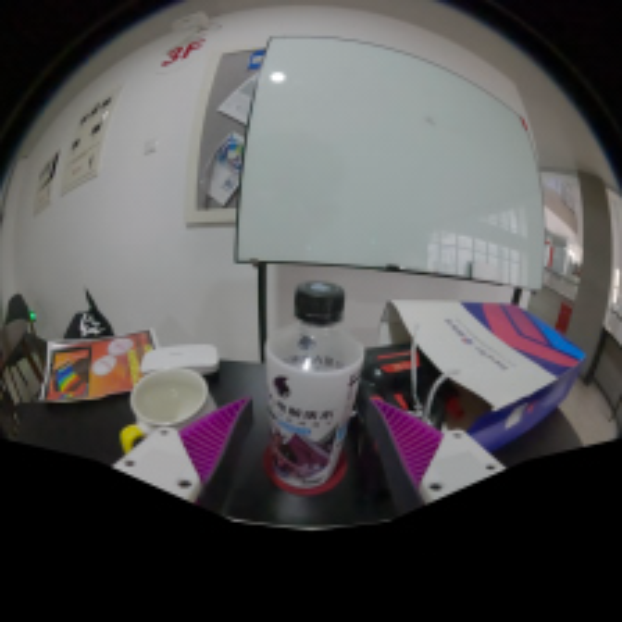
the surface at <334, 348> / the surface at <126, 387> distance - 13.2 inches
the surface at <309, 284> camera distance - 5.7 inches
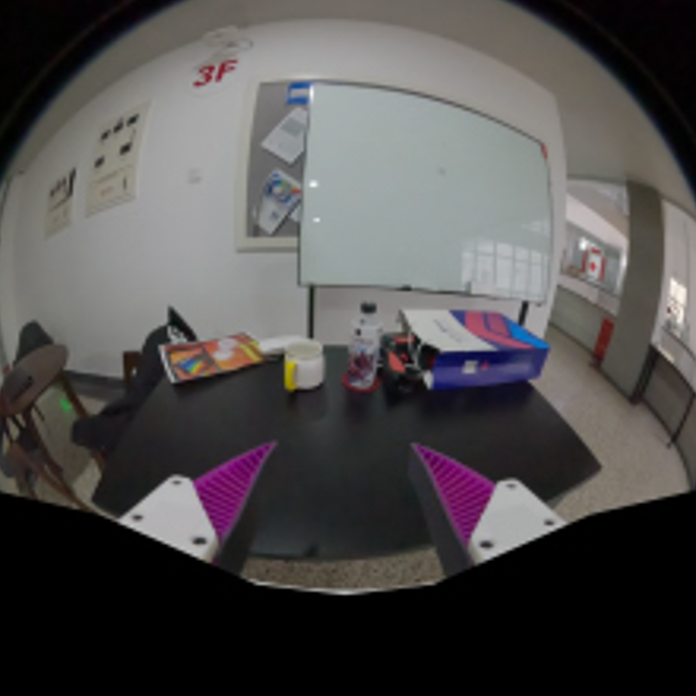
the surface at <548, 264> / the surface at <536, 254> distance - 4.3 inches
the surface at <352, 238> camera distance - 37.7 inches
